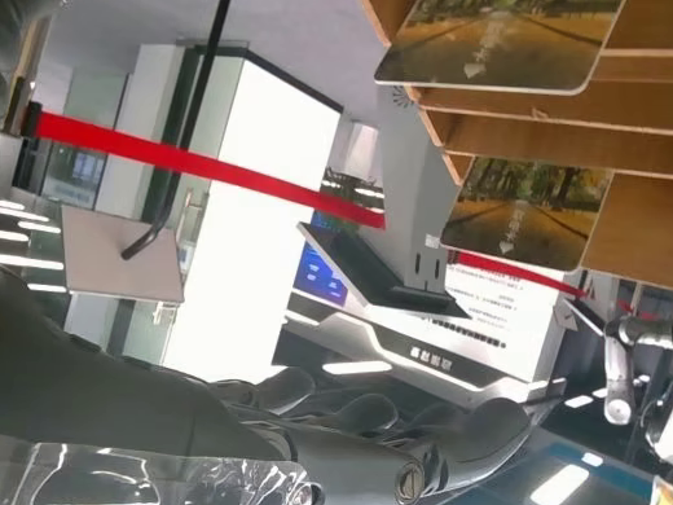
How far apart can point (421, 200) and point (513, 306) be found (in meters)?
4.83

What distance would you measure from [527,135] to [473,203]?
30 millimetres

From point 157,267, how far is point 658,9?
1.33 metres

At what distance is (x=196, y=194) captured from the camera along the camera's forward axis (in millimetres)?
3149

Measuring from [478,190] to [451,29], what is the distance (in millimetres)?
77

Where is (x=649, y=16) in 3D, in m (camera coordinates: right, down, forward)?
(0.077, -0.058, 0.133)

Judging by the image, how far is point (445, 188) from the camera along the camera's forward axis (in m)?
1.41

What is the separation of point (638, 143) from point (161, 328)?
126.41 inches

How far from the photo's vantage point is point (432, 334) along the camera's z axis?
5953 mm

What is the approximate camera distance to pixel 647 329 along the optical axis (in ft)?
6.42

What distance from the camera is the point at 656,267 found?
20.4cm

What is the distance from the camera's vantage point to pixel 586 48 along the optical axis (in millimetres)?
112

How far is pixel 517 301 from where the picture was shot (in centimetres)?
580.4

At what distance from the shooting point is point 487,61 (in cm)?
12.2

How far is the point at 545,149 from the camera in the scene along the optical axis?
189 millimetres

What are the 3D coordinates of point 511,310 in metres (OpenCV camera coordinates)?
(1.875, 0.615, 5.814)

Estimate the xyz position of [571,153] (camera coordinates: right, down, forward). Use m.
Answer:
(0.079, -0.033, 0.183)

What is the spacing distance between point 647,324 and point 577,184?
2.13 m
